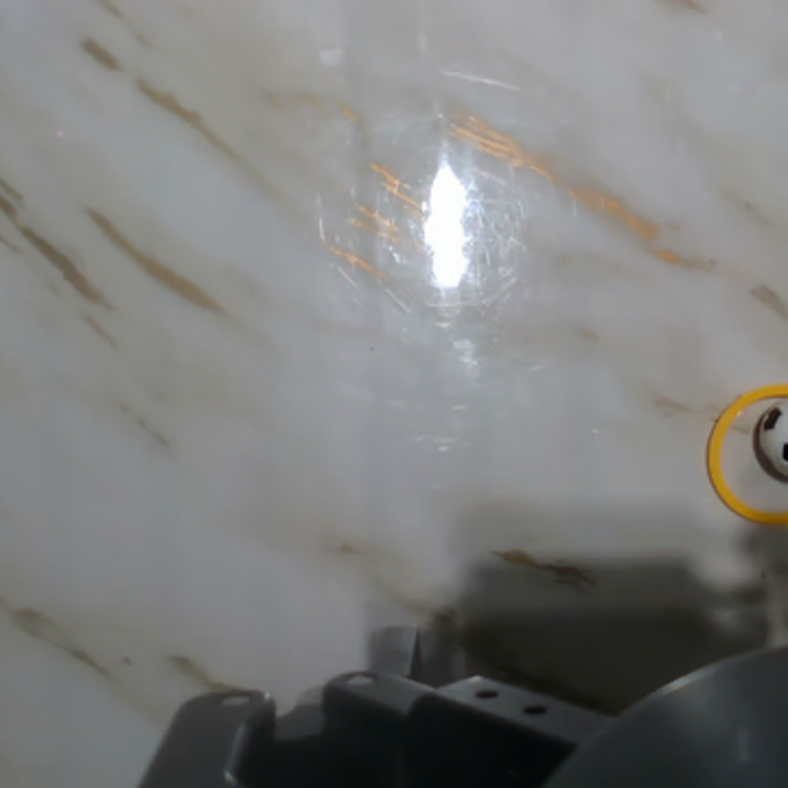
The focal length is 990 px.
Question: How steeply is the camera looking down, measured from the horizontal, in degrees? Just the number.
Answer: 86

